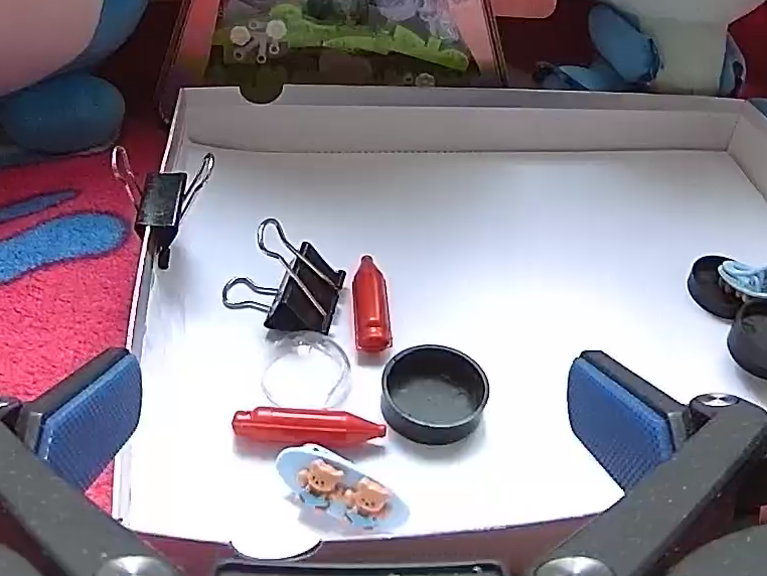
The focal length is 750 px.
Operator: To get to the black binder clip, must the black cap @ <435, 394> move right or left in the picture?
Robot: Left.
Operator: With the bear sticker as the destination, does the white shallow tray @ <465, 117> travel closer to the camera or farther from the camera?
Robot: Closer.
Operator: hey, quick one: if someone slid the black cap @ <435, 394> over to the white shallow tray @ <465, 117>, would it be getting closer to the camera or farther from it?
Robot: Farther.
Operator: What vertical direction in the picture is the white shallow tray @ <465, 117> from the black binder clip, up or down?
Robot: Up.
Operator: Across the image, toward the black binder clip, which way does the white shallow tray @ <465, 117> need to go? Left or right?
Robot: Left.
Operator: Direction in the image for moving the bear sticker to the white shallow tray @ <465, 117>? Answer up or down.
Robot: Up.
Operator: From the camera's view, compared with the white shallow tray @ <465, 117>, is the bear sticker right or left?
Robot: Left.
